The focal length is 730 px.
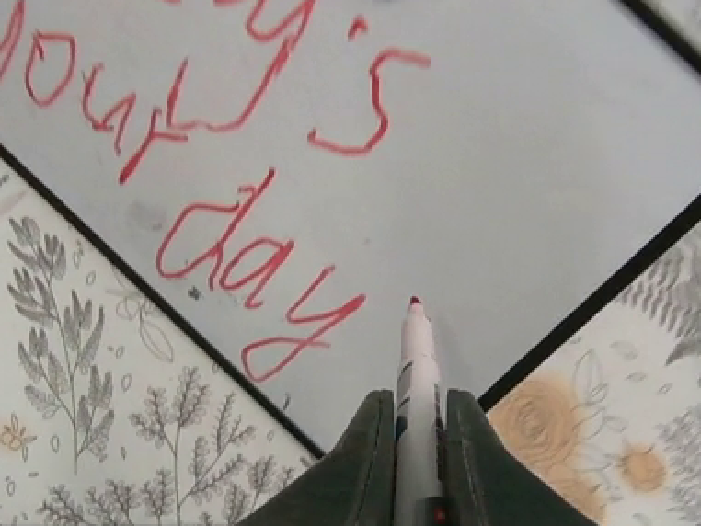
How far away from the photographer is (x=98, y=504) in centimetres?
30.0

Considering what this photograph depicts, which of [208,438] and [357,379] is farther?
[208,438]

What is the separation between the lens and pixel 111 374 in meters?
0.31

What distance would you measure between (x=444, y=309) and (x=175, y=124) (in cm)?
12.3

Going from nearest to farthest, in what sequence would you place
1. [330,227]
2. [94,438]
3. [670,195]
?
[670,195] → [330,227] → [94,438]

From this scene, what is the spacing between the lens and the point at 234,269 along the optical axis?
29.5cm

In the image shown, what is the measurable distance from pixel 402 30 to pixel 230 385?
0.16 m

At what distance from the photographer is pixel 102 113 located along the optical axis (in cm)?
29.9

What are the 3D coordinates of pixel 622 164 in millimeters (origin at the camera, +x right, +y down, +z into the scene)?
(80, -29, 209)

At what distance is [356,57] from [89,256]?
0.16m

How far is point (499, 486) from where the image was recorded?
0.09 meters

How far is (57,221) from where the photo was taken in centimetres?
32.7

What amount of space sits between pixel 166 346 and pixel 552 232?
6.88 inches

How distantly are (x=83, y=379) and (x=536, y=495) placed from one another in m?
0.26

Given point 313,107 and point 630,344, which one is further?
point 630,344

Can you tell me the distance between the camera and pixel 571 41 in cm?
20.6

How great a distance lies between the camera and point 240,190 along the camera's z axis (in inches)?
10.98

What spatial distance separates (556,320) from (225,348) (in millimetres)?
145

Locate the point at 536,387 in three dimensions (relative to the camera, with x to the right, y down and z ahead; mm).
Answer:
(84, 56, 318)

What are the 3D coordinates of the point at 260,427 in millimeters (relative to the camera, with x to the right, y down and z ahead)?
(-38, 70, 309)

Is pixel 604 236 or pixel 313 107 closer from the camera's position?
pixel 604 236

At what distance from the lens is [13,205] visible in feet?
1.08

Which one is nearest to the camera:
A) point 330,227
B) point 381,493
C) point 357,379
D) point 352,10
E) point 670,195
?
point 381,493
